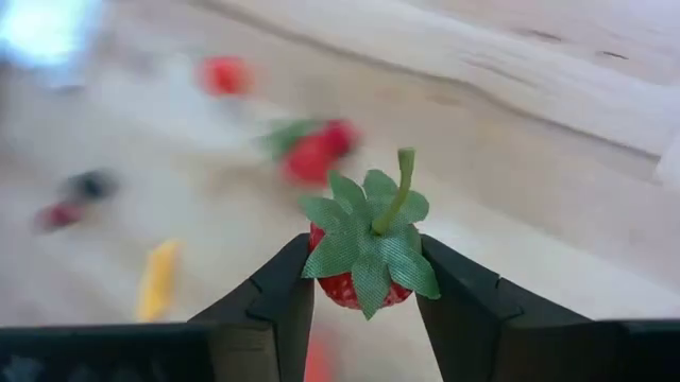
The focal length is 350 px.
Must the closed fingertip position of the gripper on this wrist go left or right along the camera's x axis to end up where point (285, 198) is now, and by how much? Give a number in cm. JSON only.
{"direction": "left", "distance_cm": 4.7}

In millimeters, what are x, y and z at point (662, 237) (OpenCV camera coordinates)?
(158, 24, 168)

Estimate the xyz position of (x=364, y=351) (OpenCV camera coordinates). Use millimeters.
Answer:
(17, 106, 224)

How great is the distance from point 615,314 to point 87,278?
0.39 meters

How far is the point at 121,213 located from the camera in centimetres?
29.1

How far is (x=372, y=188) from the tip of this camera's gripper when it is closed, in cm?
1.9

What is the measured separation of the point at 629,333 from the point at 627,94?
7.20 inches

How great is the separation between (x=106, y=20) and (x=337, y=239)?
0.31 m

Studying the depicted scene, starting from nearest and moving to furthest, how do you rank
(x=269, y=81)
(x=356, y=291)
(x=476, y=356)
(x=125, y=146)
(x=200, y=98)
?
(x=476, y=356) < (x=356, y=291) < (x=269, y=81) < (x=200, y=98) < (x=125, y=146)

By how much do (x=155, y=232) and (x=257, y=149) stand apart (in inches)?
4.62

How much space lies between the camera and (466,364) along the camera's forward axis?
0.237 ft

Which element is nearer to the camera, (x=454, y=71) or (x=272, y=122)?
(x=454, y=71)

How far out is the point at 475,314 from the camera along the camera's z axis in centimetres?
6.8

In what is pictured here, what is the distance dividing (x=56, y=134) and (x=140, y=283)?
0.16 metres

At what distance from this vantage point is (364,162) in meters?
0.22

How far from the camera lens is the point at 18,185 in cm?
33.7

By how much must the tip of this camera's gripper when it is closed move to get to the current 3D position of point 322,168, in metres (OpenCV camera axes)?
(-0.021, -0.031, 0.098)

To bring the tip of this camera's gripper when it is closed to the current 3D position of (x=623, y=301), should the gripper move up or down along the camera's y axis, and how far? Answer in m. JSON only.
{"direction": "down", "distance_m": 0.039}

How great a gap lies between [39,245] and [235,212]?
0.760 ft

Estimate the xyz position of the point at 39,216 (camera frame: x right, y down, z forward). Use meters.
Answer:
(-0.287, 0.027, 0.328)

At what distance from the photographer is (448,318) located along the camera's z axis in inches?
3.13

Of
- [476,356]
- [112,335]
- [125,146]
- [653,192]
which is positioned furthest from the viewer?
[125,146]

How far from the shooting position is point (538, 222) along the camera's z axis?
7.31 inches

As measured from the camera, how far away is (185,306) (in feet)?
0.90

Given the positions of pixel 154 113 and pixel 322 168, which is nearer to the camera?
pixel 322 168

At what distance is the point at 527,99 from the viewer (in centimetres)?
18.4
